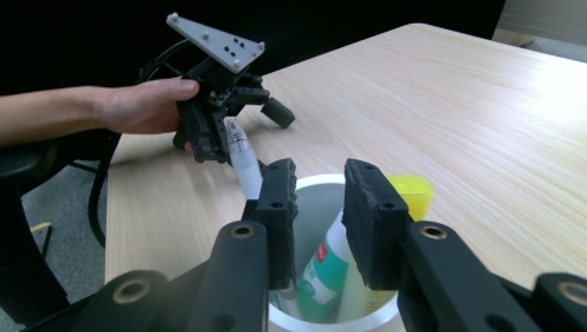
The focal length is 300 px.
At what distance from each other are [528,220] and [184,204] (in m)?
0.307

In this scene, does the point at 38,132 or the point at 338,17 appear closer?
the point at 38,132

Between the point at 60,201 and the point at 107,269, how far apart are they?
61.57 inches

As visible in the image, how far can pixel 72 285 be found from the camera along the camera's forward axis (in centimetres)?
109.0

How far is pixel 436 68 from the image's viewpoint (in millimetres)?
445

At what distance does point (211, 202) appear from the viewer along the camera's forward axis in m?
0.307

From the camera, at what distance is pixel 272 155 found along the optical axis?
35.2 cm

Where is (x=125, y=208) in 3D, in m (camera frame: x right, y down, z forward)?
(-0.181, 0.046, 0.323)

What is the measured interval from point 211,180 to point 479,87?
357 millimetres

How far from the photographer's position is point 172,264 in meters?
0.257

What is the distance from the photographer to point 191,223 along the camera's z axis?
11.40 inches

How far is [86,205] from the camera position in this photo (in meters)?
1.420

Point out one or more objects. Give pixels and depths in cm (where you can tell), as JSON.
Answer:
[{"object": "whitish pen-like stick", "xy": [244, 163]}, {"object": "yellow cap", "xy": [410, 191], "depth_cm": 9.2}]

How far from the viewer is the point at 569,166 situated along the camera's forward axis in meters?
0.266

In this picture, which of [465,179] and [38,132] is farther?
[38,132]

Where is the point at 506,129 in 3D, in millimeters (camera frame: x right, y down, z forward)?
(227, -39, 318)

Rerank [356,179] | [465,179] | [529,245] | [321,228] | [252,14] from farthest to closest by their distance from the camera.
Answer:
[252,14] > [465,179] > [529,245] > [321,228] > [356,179]

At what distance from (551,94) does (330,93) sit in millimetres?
266
